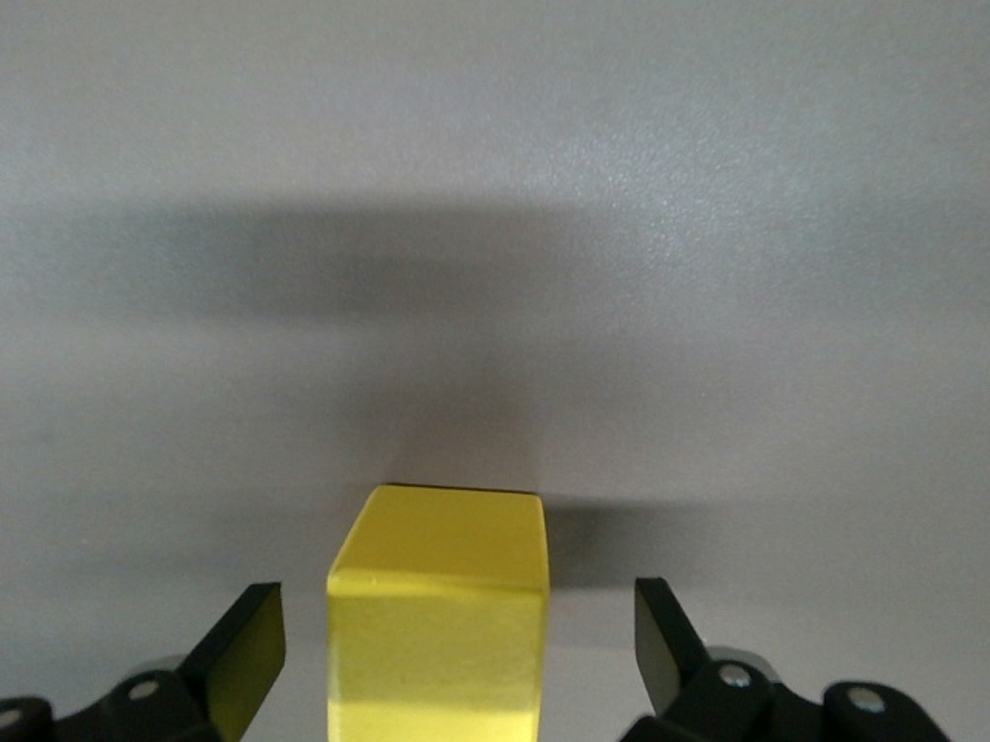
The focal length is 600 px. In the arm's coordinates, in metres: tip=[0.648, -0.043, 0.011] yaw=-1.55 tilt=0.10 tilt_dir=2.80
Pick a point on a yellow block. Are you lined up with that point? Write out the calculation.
Yellow block: pixel (441, 611)
Spot straight below the gripper: (459, 591)
Offset right in the picture ≈ -0.001 m
Offset up in the picture ≈ 0.015 m (measured in the arm's xy plane; from this camera angle, the point appears below the landing spot)
Picture right, in the arm's axes = (cos(yaw), sin(yaw)) = (cos(-1.55), sin(-1.55)) = (0.021, -1.000)
Picture up, in the arm's axes = (-sin(yaw), cos(yaw)) = (1.000, 0.021)
Move = offset right × picture right + offset up × picture up = -0.001 × (0.021, -1.000) + 0.015 × (1.000, 0.021) = (0.015, 0.001) m
New position = tip + move = (0.648, -0.043) + (0.015, 0.001) = (0.663, -0.042) m
Length of the move = √(0.015² + 0.001²) = 0.015 m
Lined up (within 0.02 m)? 0.015 < 0.02, so yes
